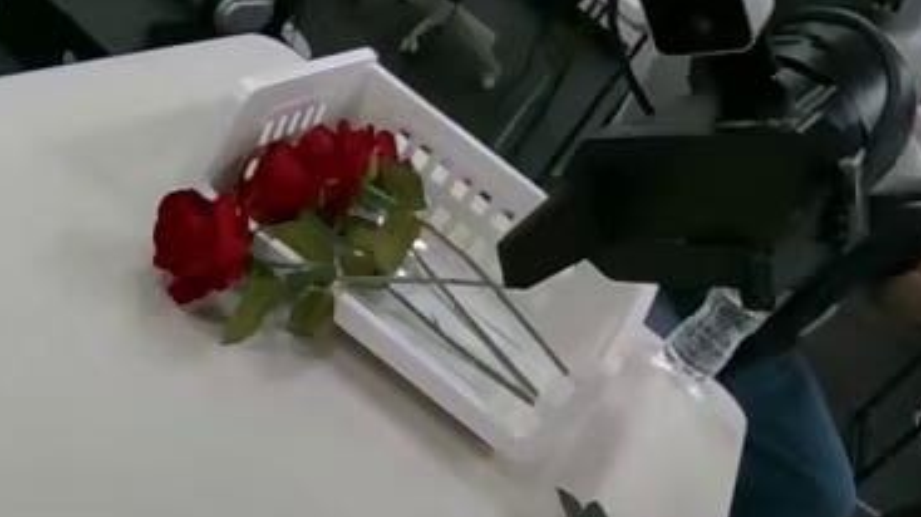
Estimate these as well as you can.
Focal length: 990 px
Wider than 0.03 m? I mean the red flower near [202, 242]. yes
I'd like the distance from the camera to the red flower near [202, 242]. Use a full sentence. From the viewpoint of this photo, the red flower near [202, 242] is 681 mm away.
